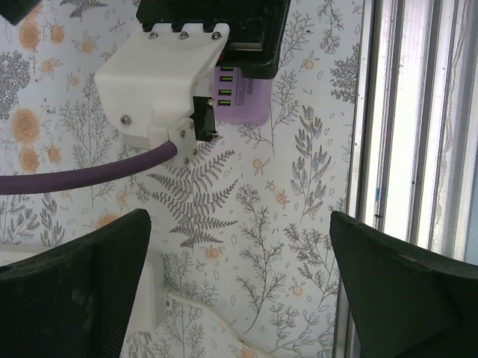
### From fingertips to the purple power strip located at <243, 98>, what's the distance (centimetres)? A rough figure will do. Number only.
15

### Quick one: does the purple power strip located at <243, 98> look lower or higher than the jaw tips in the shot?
higher

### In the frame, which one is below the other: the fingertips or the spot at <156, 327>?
the spot at <156, 327>

